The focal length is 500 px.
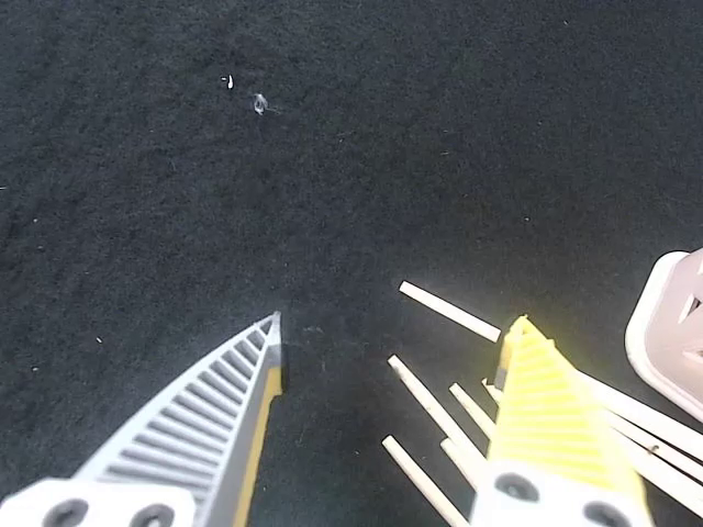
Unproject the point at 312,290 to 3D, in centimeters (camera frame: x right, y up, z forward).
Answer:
(-1.1, -1.4, 20.3)

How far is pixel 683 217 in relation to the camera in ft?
0.832

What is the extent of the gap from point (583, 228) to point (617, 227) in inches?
0.75

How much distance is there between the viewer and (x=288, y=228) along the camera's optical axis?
210mm

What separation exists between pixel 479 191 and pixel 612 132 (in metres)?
0.089

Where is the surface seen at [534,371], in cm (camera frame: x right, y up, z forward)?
(4.5, -2.7, 11.6)

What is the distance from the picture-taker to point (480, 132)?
0.245 metres

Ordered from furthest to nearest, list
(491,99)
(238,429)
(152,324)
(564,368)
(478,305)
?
(491,99)
(478,305)
(152,324)
(564,368)
(238,429)

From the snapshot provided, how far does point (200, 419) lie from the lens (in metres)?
0.091

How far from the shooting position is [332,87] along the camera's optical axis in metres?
0.237

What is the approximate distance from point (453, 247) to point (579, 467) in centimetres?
14.1

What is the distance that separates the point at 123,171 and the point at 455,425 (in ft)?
0.549

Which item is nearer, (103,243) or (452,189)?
(103,243)

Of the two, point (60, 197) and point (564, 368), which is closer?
point (564, 368)

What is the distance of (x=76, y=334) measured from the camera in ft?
0.600

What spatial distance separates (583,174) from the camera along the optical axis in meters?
0.250

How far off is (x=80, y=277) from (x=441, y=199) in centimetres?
15.3

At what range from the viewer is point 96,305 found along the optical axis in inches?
7.37

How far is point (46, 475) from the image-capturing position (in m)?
0.167

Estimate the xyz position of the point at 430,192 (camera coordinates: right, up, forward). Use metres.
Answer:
(0.042, 0.029, 0.229)

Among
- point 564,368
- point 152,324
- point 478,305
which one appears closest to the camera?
point 564,368

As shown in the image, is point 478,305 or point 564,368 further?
point 478,305

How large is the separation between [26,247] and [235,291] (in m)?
0.079
